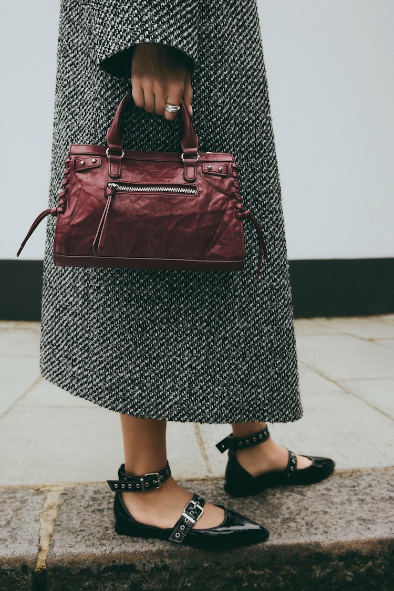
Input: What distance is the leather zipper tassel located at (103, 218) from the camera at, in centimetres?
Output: 97
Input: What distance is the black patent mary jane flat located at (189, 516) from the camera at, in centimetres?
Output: 117
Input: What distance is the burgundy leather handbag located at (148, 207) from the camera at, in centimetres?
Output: 98
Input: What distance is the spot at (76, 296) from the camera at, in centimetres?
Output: 114
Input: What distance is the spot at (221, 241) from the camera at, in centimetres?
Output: 100
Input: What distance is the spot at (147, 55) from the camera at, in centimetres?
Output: 99
